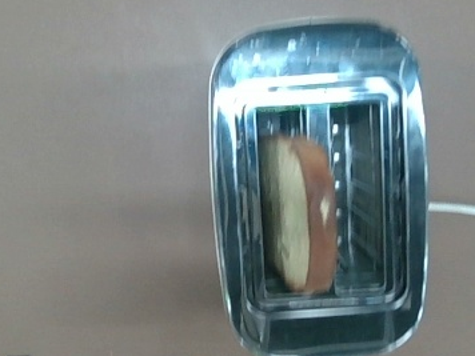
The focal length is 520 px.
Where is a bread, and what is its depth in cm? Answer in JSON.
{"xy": [298, 190], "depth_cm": 33.5}
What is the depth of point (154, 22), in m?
0.536
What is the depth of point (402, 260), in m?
0.383
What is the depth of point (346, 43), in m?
0.357
